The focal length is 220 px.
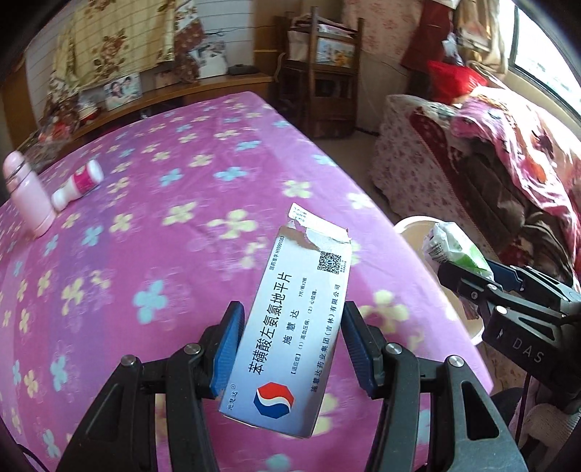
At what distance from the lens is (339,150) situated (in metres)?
1.233

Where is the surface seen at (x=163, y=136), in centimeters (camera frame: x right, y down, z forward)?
(-27.8, -24.8, 38.5)

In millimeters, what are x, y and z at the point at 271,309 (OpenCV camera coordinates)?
(-9, 29, 107)

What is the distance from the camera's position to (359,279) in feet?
0.650

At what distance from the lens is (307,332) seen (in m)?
0.101

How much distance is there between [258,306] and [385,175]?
0.954 meters

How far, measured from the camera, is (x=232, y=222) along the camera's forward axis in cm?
23.2

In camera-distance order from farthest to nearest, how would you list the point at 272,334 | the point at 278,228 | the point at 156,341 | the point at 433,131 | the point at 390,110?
the point at 390,110 > the point at 433,131 > the point at 278,228 > the point at 156,341 > the point at 272,334

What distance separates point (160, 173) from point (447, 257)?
1.227 feet

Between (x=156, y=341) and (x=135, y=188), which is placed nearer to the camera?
(x=156, y=341)

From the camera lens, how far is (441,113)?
50.5 centimetres

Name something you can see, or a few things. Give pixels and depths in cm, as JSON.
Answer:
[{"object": "pink flowered tabletop", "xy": [174, 203], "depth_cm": 24.8}]

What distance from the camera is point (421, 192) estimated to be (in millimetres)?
699

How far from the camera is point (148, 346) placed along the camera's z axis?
0.477 feet

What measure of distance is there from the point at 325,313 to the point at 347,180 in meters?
0.236

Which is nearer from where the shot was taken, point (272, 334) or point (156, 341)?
point (272, 334)

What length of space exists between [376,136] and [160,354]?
69.56 inches

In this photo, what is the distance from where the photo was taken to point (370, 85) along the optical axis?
1.158 metres
